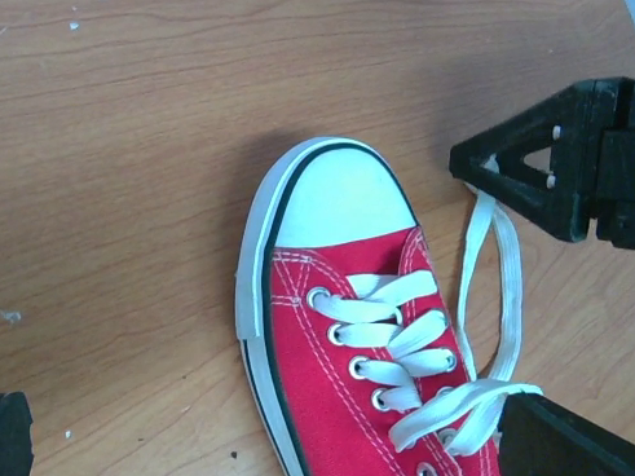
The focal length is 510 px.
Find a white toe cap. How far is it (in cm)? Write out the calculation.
Location: (345, 198)
Edge pixels: (328, 149), (347, 241)
Apparent size = sqrt((347 - 328)^2 + (241 - 149)^2) = 94 px
Real size: about 4.1 cm
Depth = focal length * real size / apparent size = 510 * 4.1 / 94 = 22.2 cm
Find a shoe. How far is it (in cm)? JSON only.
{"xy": [379, 415], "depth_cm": 20.1}
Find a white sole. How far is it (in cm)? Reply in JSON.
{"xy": [273, 185], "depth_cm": 21.0}
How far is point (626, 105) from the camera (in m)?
0.20
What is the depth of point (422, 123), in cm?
29.5
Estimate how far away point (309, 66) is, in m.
0.28
